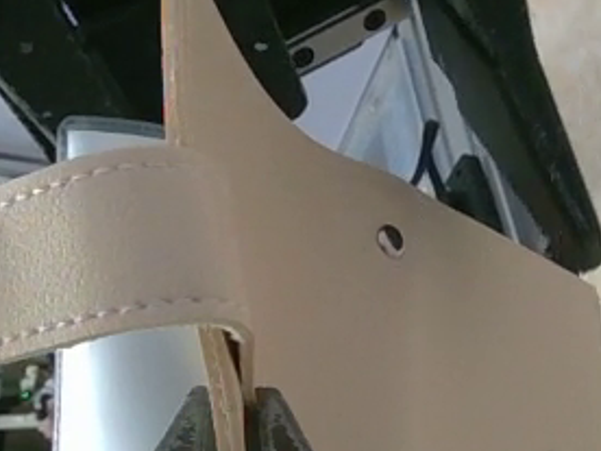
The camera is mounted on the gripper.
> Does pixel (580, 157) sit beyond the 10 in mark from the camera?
Yep.
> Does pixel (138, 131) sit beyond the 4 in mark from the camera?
Yep.
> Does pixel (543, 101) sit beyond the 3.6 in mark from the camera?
Yep.
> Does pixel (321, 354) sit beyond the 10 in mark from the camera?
Nope.
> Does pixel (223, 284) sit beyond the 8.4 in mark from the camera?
Nope.
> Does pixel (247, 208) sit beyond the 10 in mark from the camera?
Nope.
